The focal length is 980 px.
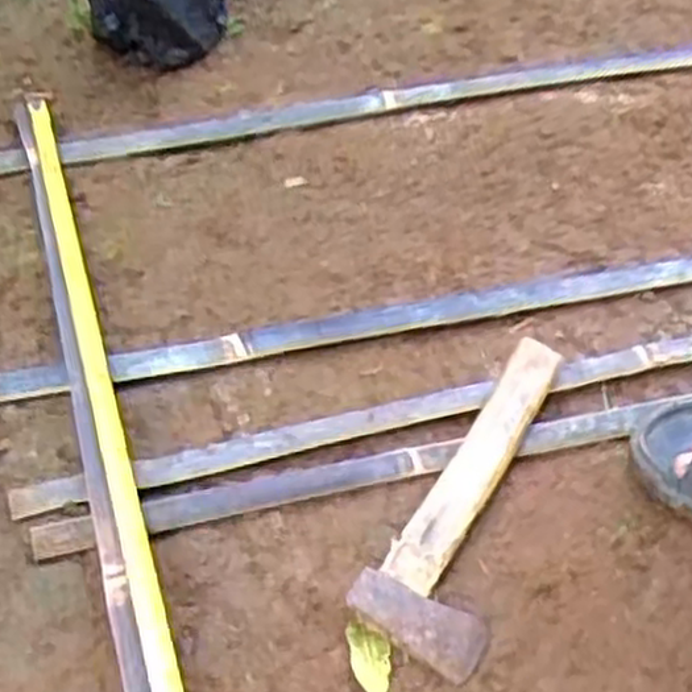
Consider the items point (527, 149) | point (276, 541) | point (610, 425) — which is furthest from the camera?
point (527, 149)

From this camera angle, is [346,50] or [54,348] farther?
[346,50]

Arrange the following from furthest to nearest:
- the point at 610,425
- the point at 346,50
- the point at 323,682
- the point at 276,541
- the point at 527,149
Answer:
the point at 346,50, the point at 527,149, the point at 610,425, the point at 276,541, the point at 323,682

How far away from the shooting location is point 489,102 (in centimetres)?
107.6

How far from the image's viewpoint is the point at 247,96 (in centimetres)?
108.2

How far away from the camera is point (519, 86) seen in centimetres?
109.2

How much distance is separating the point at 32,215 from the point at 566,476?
0.536 metres

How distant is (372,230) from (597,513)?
0.360 metres

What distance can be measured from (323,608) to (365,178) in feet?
1.598

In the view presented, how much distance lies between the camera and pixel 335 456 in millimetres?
704

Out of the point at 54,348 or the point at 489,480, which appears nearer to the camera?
the point at 489,480

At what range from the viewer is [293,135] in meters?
1.034

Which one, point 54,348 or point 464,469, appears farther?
point 54,348

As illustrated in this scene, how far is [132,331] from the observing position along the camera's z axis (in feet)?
2.653

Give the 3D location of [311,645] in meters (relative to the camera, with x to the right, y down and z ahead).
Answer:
(-0.021, 0.188, 0.598)

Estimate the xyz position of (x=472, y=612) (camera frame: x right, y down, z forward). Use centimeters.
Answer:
(8.2, 17.2, 61.5)

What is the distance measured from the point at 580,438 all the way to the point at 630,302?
175 millimetres

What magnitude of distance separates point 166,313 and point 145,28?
39.8cm

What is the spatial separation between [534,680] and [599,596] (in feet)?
0.270

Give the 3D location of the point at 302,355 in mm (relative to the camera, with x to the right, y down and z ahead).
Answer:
(-34, 9, 786)

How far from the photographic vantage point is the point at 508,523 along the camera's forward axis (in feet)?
2.212

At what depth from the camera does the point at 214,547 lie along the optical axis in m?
0.651

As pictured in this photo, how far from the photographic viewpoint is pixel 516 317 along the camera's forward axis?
0.826m
